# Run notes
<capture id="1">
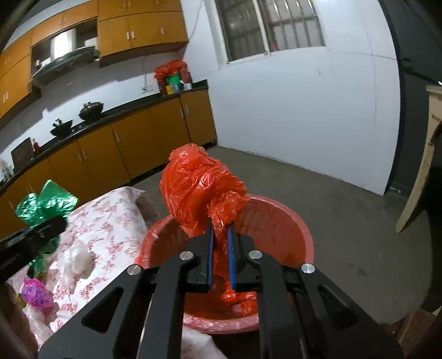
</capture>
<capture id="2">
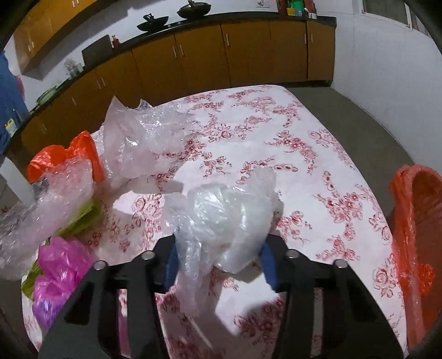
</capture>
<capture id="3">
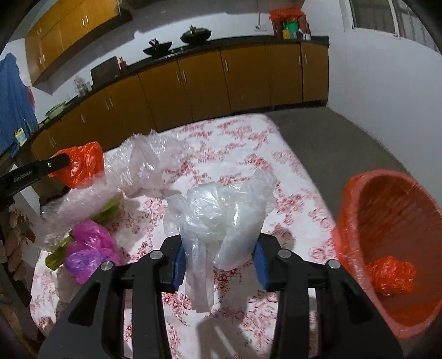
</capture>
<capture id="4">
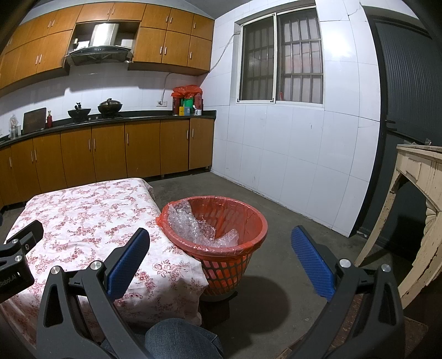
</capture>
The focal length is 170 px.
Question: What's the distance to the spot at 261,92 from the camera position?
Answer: 1.788 m, roughly.

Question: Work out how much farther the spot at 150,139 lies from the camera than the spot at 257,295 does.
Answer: 1.099 m farther.

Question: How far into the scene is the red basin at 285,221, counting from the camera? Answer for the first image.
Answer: It's about 0.294 m away.

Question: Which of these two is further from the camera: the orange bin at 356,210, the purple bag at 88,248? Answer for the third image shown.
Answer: That's the orange bin.

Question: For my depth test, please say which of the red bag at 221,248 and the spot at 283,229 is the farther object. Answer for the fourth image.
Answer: It would be the spot at 283,229.

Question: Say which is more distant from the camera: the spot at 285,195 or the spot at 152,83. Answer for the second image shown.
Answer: The spot at 152,83 lies farther out.

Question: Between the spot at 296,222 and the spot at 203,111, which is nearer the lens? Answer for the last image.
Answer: The spot at 296,222 is closest.

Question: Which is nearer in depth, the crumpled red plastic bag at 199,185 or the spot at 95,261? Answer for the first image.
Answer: It's the crumpled red plastic bag at 199,185.

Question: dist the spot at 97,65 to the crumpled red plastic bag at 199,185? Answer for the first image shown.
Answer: About 2.396 m apart.

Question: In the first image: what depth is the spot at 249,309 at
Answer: Depth: 0.312 m.

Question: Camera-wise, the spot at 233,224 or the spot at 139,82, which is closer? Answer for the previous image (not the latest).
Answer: The spot at 233,224 is the nearer one.

